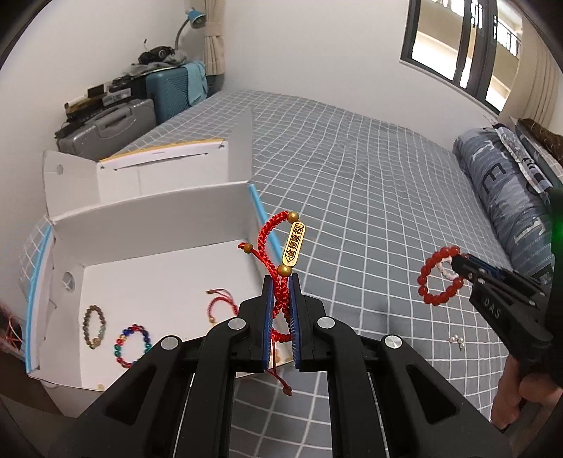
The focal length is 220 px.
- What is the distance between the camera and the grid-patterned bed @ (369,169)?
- The distance from the camera to the grid-patterned bed @ (369,169) is 0.663 meters.
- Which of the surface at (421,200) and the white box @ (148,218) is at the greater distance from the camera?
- Between the white box @ (148,218) and the surface at (421,200), the one that lies farther from the camera is the surface at (421,200).
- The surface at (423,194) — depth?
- The z-distance from the camera to the surface at (423,194) is 0.620 meters.
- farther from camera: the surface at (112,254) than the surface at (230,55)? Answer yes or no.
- No.
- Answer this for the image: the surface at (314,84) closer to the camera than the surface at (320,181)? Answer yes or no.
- No.
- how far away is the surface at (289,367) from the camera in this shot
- The distance from the camera to the surface at (289,367) is 0.242 meters.
